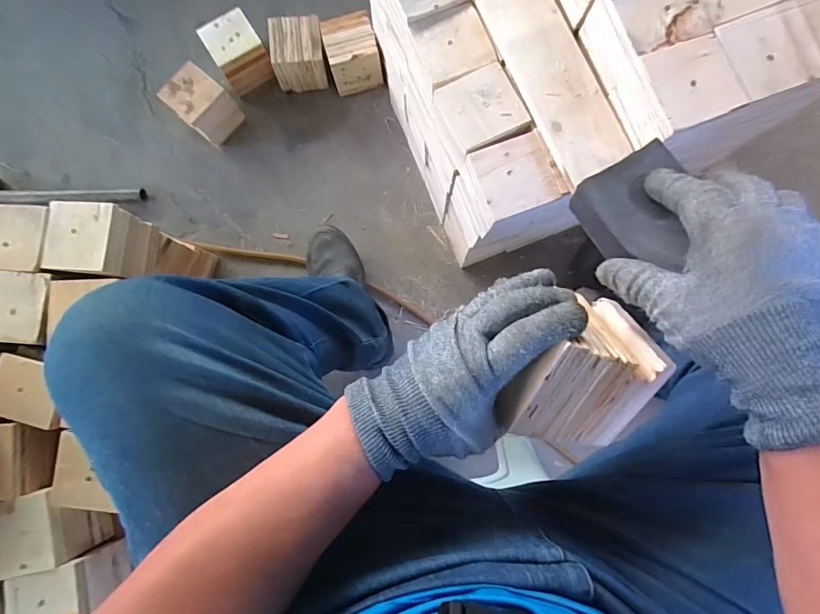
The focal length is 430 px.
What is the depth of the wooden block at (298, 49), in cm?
85.6
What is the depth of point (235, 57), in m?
0.81
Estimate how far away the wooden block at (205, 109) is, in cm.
83.5
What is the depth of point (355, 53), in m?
0.80
